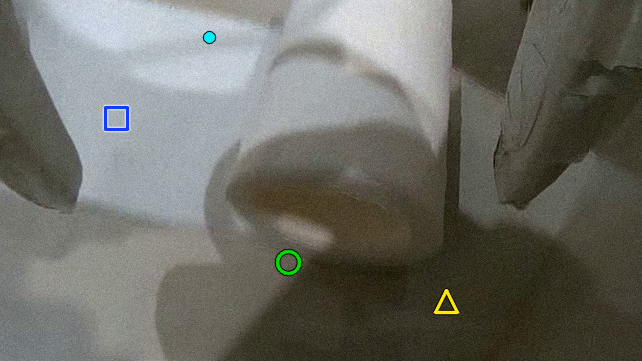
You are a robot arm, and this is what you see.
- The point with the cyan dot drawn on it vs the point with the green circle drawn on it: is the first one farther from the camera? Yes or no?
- Yes.
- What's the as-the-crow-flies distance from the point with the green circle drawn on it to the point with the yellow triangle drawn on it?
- 2.1 in.
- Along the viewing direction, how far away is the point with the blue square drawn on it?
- 8.0 in.
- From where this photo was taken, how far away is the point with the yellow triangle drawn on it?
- 7.1 in.
